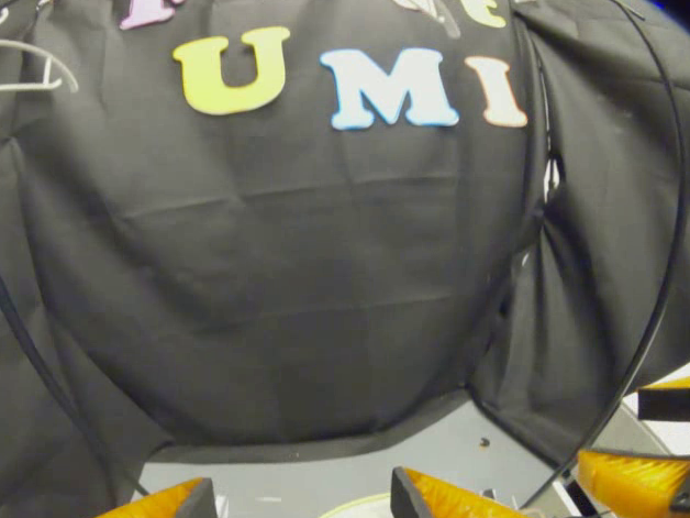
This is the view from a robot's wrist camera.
Please report how much more distance separates the camera from the spot at pixel [503, 215] than from the black cloth wall at [277, 271].
=> About 133 mm.
Please report how much more distance separates the camera from the spot at pixel [385, 488] than from the spot at pixel [35, 469].
=> About 348 mm.
Please report how much more distance separates the camera from the spot at pixel [426, 301] than from the spot at pixel [124, 142].
=> About 233 mm.
